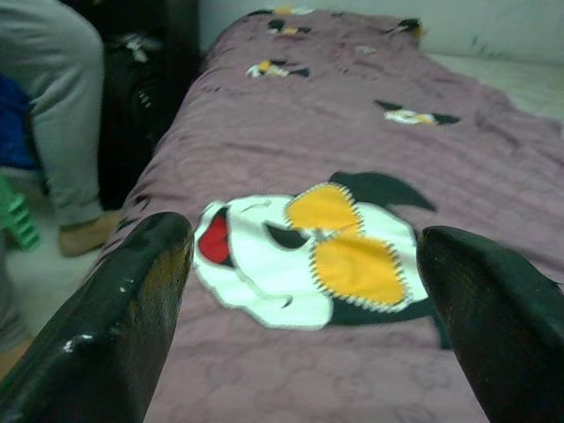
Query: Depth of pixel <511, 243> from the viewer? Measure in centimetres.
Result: 30.1cm
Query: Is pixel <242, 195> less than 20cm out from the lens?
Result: no
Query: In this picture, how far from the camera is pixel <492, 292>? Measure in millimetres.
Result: 68mm
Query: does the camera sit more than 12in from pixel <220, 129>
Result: yes
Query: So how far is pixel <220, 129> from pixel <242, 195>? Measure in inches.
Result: 6.7in
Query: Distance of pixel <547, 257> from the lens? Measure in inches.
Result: 11.4in
